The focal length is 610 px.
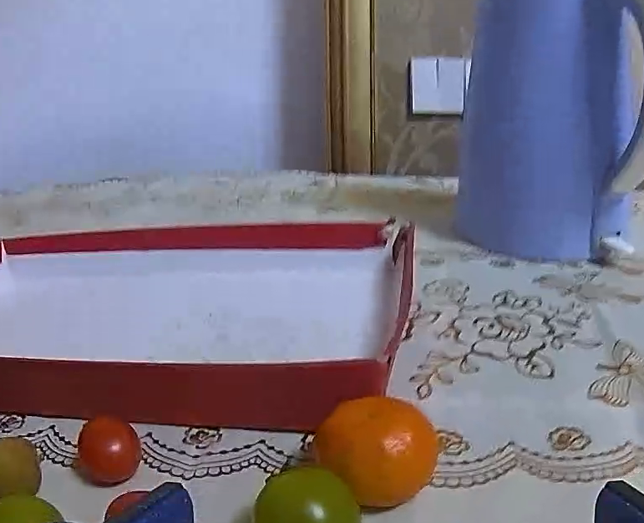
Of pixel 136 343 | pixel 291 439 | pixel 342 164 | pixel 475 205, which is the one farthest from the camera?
pixel 342 164

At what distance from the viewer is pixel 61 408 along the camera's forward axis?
271mm

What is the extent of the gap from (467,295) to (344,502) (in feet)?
0.770

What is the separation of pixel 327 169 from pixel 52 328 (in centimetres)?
68.7

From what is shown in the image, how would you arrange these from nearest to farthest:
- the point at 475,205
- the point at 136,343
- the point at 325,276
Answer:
the point at 136,343
the point at 325,276
the point at 475,205

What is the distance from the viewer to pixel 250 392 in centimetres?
25.1

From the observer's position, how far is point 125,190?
74.5cm

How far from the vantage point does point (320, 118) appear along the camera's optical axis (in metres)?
1.059

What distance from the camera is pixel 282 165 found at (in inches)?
42.56

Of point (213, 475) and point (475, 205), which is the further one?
point (475, 205)

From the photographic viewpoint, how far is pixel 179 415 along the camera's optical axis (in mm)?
262

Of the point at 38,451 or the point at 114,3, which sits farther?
the point at 114,3

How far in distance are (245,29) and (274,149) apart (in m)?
0.217

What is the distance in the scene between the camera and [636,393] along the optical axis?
26.7 centimetres

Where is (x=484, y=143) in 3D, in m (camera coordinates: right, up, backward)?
(0.122, 0.092, -0.463)

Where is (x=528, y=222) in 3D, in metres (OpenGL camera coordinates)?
(0.152, 0.031, -0.448)

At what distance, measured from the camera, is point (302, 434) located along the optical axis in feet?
0.849

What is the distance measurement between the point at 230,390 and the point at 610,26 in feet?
1.194

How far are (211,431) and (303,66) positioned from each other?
871 millimetres

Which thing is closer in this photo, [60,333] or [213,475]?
[213,475]

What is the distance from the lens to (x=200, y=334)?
1.149 ft

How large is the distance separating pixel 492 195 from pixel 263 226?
17.4 centimetres

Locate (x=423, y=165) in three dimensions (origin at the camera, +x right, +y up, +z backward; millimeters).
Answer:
(161, 158, -999)
